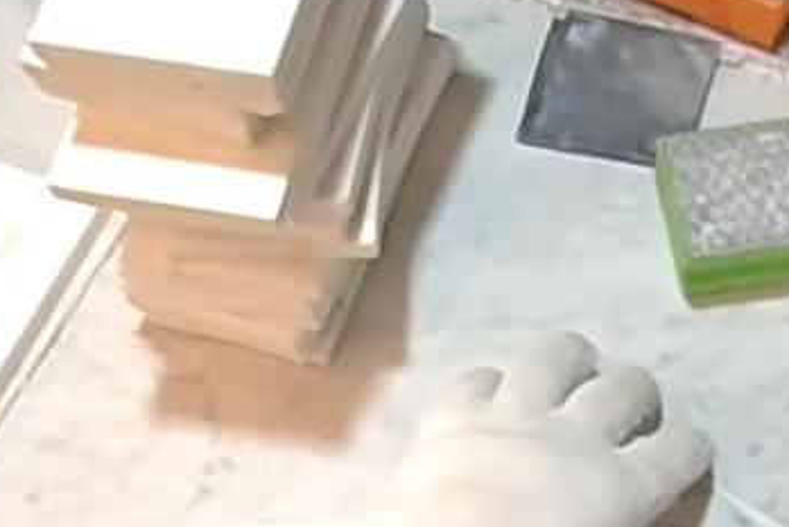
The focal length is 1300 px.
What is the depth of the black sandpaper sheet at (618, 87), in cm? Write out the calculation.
Edges: (534, 72), (704, 109)
Actual size ≈ 7.4 cm
Apparent size = sqrt((704 - 534)^2 + (109 - 72)^2) = 174 px
Depth = focal length * actual size / apparent size = 1300 * 7.4 / 174 = 55.3 cm
